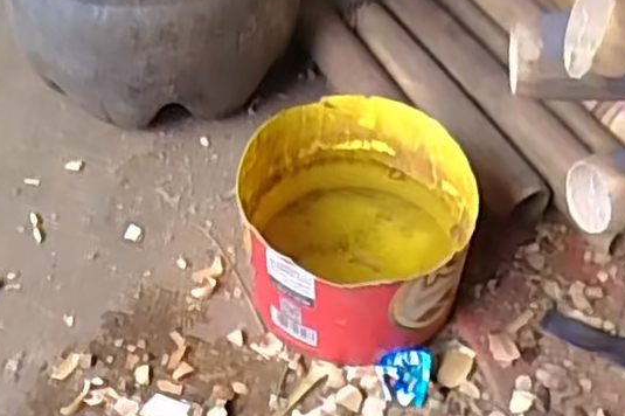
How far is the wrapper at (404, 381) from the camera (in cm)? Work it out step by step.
Edge pixels: (405, 349), (405, 406)
True span ≈ 3.7 cm
Span in pixels = 406 - 349 = 57 px
Focal length ≈ 820 px
Depth = focal length × true span / span in pixels = 820 × 3.7 / 57 = 53.2 cm
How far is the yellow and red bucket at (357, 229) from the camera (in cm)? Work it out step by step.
Edge pixels: (357, 94), (357, 365)
True span ≈ 18.6 cm
Span in pixels = 365 - 94 = 271 px
Depth = focal length × true span / span in pixels = 820 × 18.6 / 271 = 56.3 cm
